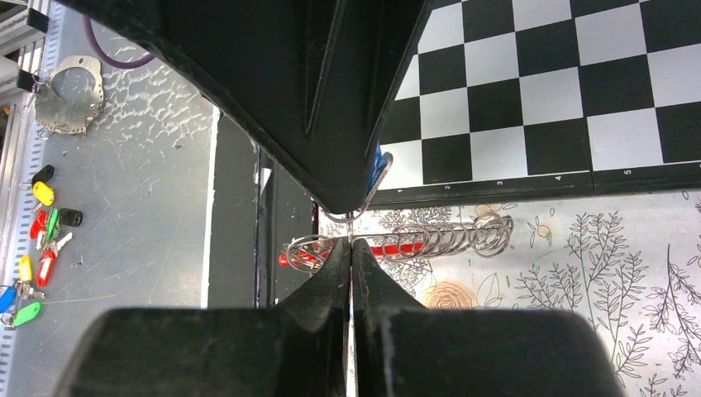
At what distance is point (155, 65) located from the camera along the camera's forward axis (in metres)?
0.448

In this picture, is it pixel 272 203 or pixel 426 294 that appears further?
pixel 272 203

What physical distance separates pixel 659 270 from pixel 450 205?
0.133 metres

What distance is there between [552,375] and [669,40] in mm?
282

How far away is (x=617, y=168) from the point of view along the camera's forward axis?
219 mm

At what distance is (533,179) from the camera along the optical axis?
0.776 feet

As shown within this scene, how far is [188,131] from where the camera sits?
1.324 feet

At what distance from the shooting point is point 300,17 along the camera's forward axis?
0.270 feet

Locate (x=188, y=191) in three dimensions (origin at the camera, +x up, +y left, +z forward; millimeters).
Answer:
(12, 181, 389)

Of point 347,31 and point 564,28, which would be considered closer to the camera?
point 347,31

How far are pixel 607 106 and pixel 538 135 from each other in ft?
0.140

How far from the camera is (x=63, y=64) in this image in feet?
1.769

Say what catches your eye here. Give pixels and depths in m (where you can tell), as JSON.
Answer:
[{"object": "keyring", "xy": [347, 219]}, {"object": "metal plate", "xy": [70, 91], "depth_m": 0.519}]

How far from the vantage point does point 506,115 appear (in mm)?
250

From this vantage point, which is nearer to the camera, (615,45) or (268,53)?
(268,53)

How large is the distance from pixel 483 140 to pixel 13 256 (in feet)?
2.140

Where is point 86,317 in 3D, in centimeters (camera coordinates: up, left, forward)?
(-13.8, 32.2, 42.6)

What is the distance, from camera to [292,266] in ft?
1.058
